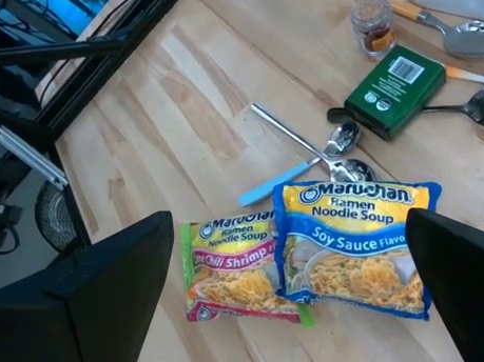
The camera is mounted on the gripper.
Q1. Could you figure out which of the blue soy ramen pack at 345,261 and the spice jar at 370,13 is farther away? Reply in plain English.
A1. Between the spice jar at 370,13 and the blue soy ramen pack at 345,261, the one that lies farther from the camera is the spice jar.

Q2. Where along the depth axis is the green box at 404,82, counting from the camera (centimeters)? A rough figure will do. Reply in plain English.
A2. In this image, the depth of the green box at 404,82 is roughly 33cm.

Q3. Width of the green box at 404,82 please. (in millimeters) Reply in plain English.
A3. Measured across, the green box at 404,82 comes to 84mm.

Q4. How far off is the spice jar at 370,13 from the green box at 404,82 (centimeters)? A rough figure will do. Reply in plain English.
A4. Straight-line distance, the green box at 404,82 to the spice jar at 370,13: 8cm.

